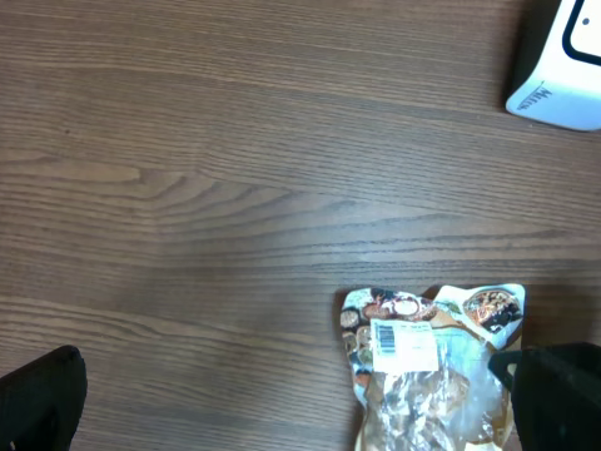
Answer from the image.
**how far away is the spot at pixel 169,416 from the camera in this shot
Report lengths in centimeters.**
33.3cm or so.

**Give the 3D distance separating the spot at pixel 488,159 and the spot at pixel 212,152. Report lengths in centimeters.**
I'd say 24.3cm.

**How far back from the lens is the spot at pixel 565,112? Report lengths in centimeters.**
Looks like 33.7cm.

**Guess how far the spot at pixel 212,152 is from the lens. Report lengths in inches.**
Maybe 13.9in.

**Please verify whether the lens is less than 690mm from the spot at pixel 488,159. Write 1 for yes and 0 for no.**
1

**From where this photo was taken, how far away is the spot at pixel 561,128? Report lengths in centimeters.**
The depth is 36.4cm.

